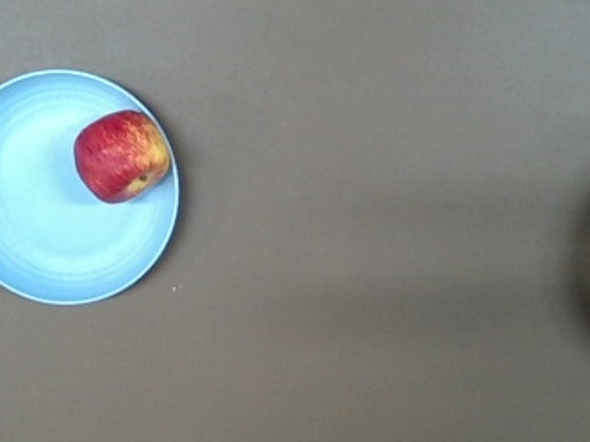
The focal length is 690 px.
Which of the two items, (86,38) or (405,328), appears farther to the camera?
(405,328)

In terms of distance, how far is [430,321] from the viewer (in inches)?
24.63

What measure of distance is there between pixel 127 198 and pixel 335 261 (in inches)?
7.46

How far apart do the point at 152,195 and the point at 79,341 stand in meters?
0.152

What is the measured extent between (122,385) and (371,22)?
385 millimetres

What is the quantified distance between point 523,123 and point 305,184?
19.0 centimetres

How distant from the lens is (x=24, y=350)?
0.603 metres

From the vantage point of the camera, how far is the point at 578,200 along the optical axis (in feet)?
2.030

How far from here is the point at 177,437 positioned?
24.60 inches

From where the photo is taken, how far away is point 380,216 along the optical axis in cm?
60.8

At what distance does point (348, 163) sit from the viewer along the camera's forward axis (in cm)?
59.9

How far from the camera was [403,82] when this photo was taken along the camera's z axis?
1.944ft

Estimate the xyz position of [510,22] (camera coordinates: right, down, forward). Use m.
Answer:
(0.176, -0.164, 0.592)

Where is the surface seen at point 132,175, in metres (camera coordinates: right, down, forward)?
(-0.126, -0.035, 0.525)

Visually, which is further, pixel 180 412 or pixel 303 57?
pixel 180 412

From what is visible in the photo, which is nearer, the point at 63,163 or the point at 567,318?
the point at 63,163

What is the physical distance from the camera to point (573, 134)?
2.002 ft

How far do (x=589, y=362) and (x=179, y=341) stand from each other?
0.366 meters

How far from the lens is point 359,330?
0.622m

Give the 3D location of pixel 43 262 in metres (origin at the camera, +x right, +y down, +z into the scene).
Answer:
(-0.220, 0.037, 0.584)

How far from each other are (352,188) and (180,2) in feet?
0.696
